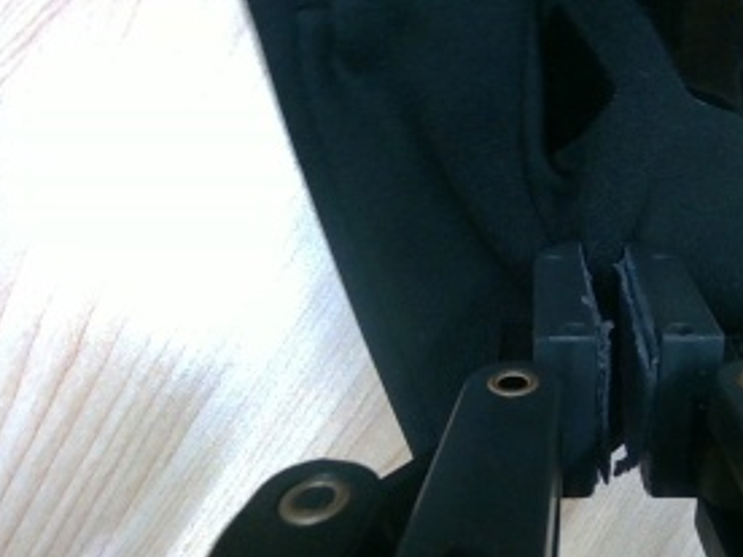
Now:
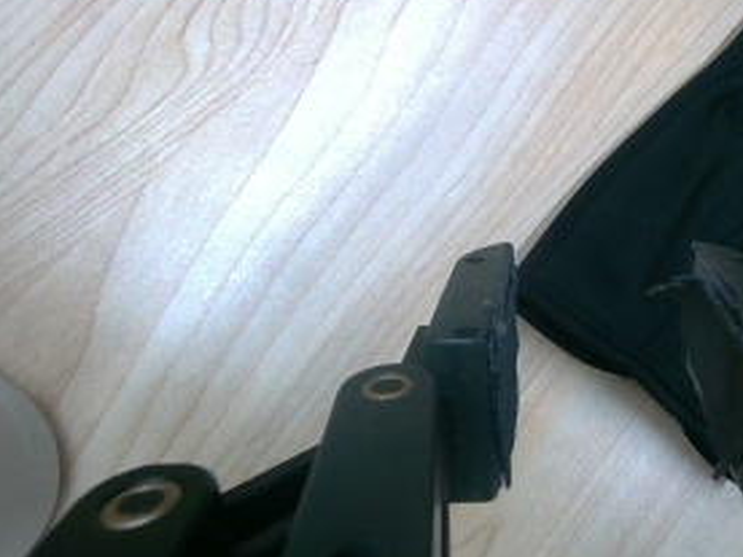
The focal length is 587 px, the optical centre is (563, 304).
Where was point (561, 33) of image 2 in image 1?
out of view
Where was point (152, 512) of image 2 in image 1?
on the gripper
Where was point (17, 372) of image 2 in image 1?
out of view
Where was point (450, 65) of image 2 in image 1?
out of view
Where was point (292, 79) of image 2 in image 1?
out of view
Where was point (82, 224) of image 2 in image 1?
out of view
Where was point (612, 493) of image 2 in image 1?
hidden
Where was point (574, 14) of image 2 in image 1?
out of view
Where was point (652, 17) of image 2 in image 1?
out of view
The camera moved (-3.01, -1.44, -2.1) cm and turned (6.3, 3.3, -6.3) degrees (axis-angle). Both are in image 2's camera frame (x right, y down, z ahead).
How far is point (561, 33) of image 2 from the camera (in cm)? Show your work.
Match in image 1: out of view, so can't triangulate
Estimated depth ≈ 19.0 cm
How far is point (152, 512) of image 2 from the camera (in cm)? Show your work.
Match in image 1: it moves with the camera, so can't triangulate
Estimated depth ≈ 5.6 cm
